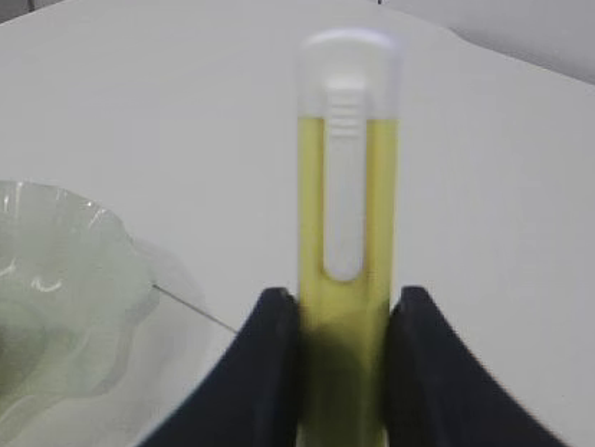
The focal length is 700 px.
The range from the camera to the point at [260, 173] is 66.5 cm.
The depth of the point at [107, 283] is 49.2 cm.
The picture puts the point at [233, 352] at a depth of 9.6 cm.
